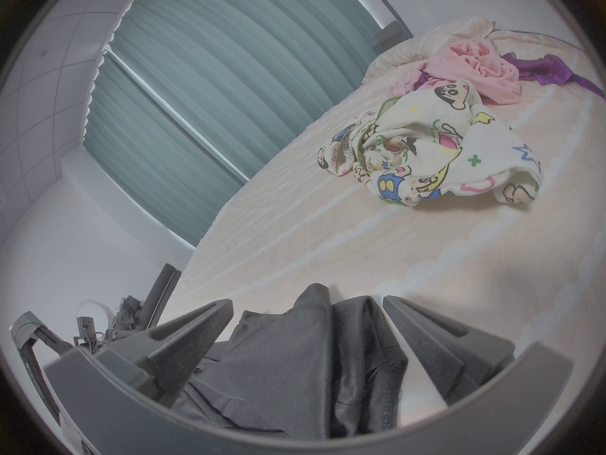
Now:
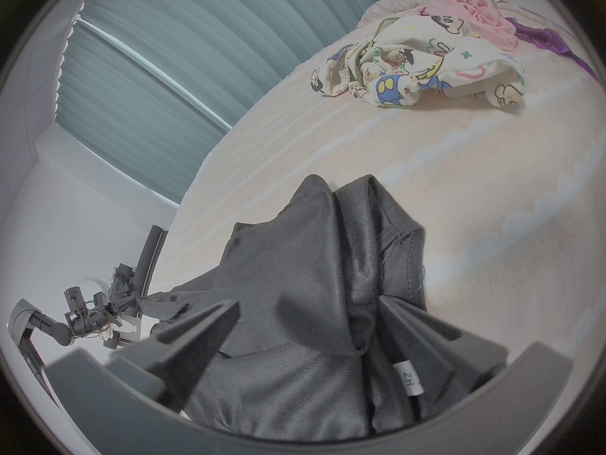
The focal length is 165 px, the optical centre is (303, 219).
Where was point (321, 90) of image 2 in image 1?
[327, 169]
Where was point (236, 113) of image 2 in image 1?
[252, 165]
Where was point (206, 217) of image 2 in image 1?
[218, 280]
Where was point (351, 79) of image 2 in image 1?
[356, 160]
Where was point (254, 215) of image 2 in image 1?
[262, 298]
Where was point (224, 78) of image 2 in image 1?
[242, 133]
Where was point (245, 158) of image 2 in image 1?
[256, 226]
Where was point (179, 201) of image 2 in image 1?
[194, 245]
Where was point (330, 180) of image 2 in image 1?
[331, 282]
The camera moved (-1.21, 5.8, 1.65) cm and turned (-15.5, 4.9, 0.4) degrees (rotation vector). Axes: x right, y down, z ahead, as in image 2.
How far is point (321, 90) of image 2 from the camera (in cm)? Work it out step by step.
Match in image 1: (327, 169)
Lens distortion: too large to triangulate
Depth ≈ 23.8 cm
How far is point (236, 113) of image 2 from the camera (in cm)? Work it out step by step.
Match in image 1: (252, 165)
Lens distortion: too large to triangulate
Depth ≈ 126.4 cm
